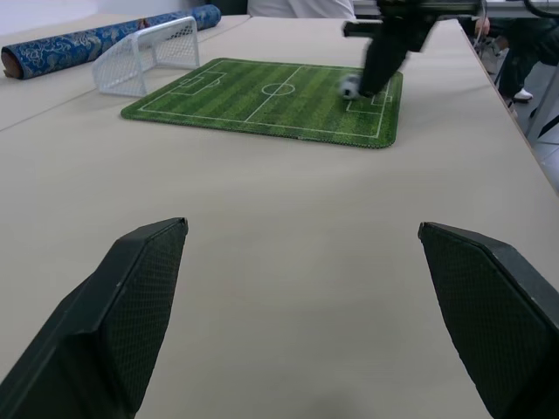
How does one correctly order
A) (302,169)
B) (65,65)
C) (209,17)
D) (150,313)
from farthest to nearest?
1. (209,17)
2. (65,65)
3. (302,169)
4. (150,313)

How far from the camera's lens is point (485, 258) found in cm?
7.1

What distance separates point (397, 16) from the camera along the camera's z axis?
0.256m

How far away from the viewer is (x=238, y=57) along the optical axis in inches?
17.56

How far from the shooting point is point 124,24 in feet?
1.534

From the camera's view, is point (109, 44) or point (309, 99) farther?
point (109, 44)

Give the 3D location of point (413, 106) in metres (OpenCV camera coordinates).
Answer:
(0.116, -0.090, 0.297)

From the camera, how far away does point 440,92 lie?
1.069ft

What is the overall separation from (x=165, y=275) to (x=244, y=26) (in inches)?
25.50

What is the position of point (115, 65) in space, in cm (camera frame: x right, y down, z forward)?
(-16.0, -14.3, 33.3)

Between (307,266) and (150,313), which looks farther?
(307,266)

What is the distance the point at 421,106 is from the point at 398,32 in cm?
6.7

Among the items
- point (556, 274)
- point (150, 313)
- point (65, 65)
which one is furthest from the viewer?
point (65, 65)

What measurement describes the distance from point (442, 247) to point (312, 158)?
0.492 ft

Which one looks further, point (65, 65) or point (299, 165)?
point (65, 65)

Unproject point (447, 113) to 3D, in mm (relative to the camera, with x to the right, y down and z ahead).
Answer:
(141, -82, 286)

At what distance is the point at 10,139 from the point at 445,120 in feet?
1.137

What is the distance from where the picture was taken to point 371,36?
0.961 ft

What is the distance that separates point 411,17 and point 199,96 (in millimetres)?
193

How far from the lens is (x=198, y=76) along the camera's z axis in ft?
1.232

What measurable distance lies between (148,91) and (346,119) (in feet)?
0.665

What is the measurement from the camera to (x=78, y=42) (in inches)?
16.38

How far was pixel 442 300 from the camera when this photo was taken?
89 millimetres
